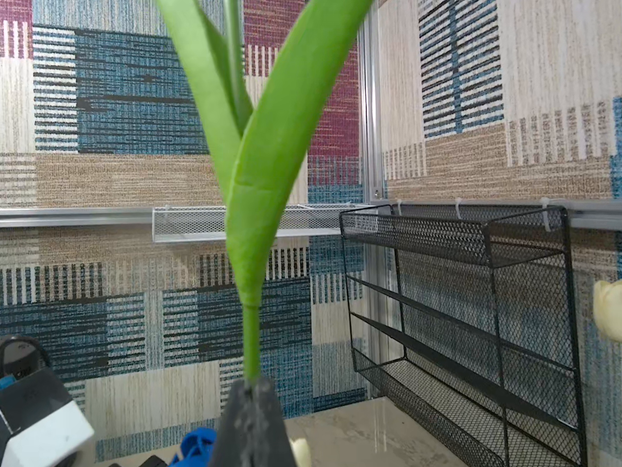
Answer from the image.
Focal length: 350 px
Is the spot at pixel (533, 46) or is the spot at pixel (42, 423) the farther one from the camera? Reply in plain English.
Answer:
Farther: the spot at pixel (533, 46)
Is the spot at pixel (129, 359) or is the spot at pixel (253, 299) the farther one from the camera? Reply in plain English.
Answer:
Farther: the spot at pixel (129, 359)
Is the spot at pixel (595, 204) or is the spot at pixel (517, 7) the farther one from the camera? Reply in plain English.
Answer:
Farther: the spot at pixel (517, 7)
